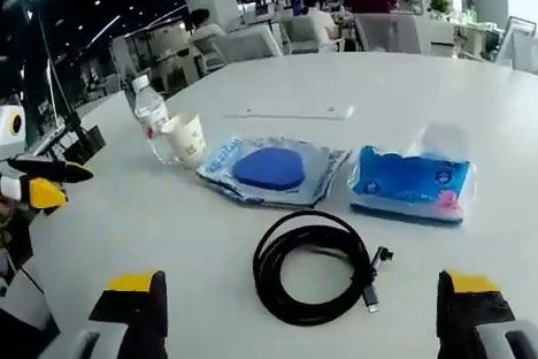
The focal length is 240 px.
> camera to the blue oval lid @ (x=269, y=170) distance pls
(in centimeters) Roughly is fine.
I'd say 35 cm.
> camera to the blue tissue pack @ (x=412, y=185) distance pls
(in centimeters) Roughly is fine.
I'd say 25 cm.
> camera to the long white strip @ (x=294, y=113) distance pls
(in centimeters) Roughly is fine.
I'd say 52 cm.
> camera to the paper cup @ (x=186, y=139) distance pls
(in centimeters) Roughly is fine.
I'd say 39 cm.
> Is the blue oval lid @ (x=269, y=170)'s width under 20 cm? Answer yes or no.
Yes
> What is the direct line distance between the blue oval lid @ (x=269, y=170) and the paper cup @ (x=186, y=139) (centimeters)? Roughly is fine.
Just about 16 cm.
